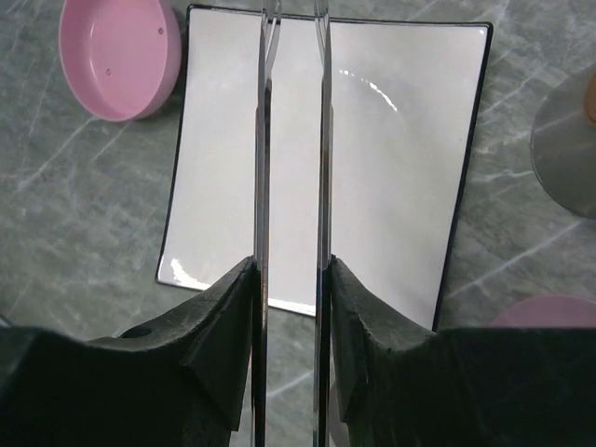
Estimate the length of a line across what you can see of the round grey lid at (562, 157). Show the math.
True span ≈ 8.2 cm
Edges: (562, 82), (562, 207)
Span in the image = 207 - 82 = 125 px
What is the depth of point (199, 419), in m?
0.074
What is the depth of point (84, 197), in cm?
33.0
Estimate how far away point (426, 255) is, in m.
0.253
